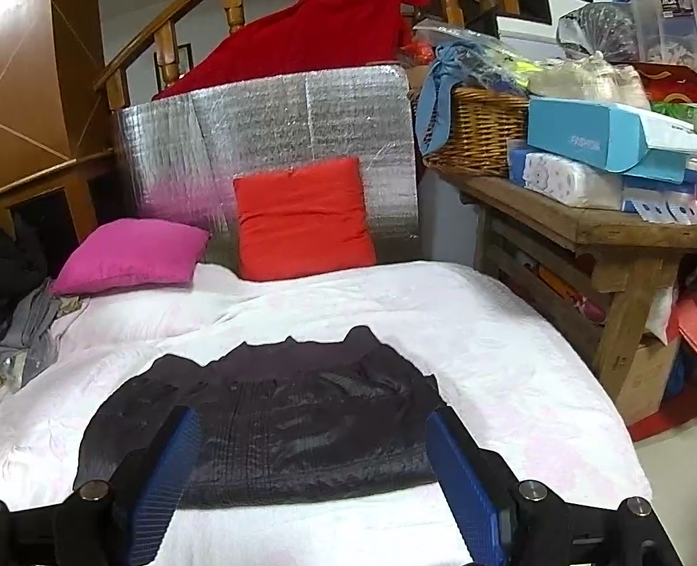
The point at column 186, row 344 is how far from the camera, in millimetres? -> 817
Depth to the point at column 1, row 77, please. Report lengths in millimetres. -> 777
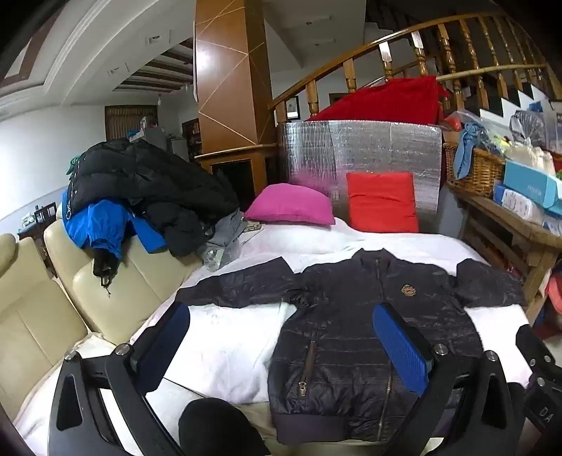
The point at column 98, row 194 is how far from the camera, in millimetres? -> 463
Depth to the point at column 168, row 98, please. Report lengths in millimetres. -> 3662
